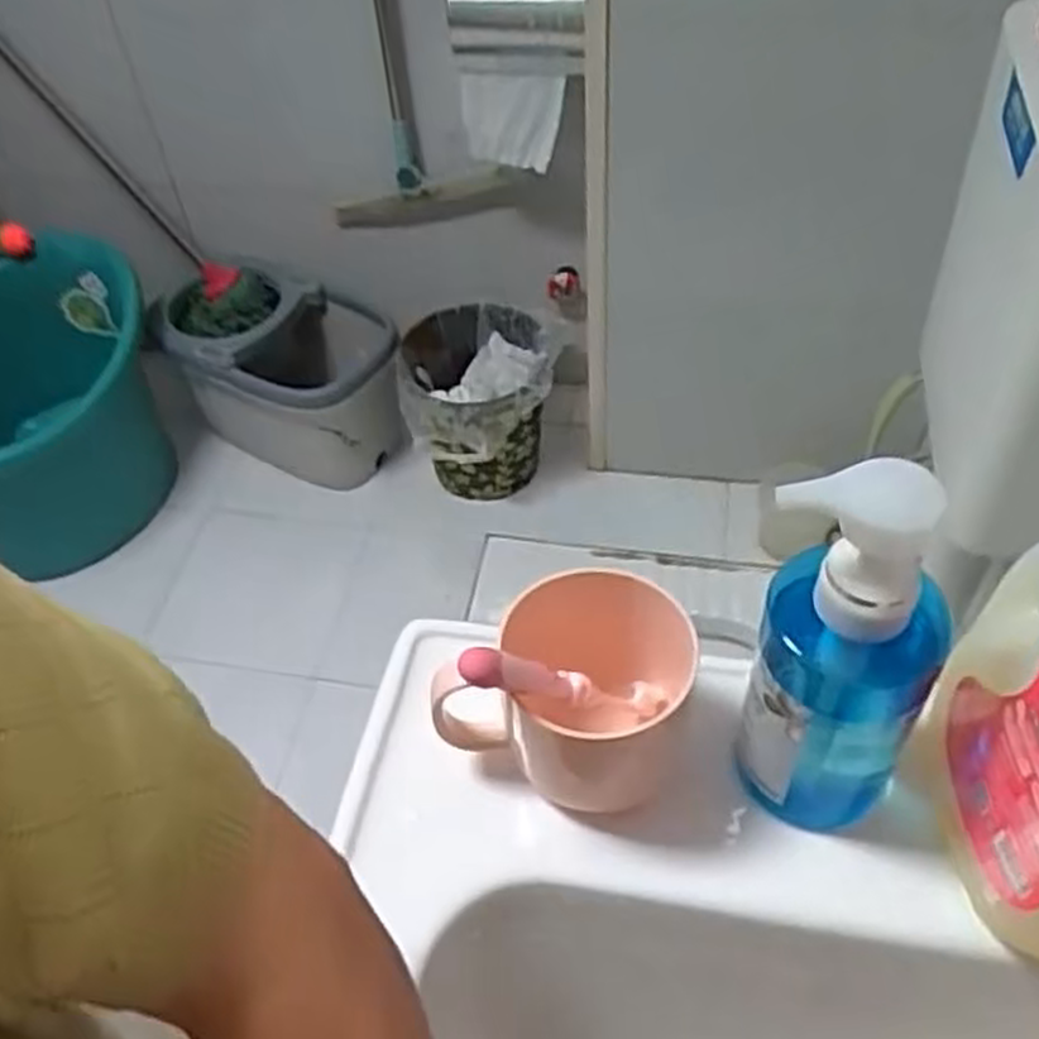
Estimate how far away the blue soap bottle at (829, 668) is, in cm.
38.7
